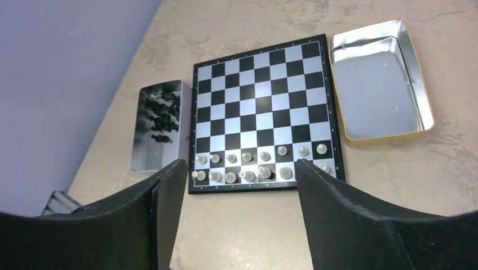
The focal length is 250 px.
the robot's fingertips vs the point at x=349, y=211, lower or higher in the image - Higher
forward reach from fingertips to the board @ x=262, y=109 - 247 millimeters
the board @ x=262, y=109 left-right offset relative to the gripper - Right by 38 millimeters
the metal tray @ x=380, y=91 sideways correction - Right by 230 millimeters
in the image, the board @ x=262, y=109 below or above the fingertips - Above
